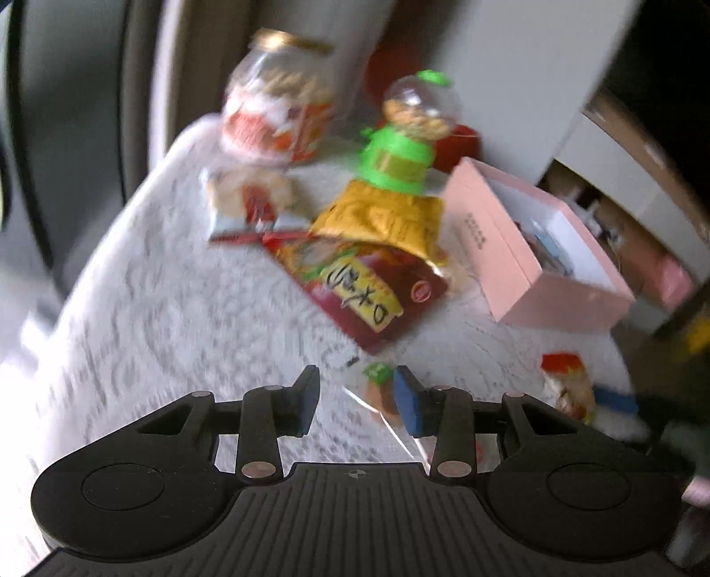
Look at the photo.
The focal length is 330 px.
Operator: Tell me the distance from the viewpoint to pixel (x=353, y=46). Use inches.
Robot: 22.6 inches
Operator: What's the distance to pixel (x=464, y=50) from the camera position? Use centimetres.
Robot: 68.2 centimetres
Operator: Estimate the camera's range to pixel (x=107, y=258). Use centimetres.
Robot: 19.1 centimetres
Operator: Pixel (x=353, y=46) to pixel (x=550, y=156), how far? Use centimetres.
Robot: 72.4 centimetres
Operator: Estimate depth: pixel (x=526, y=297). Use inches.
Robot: 10.2 inches
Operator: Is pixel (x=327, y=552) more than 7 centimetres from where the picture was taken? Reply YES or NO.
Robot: NO
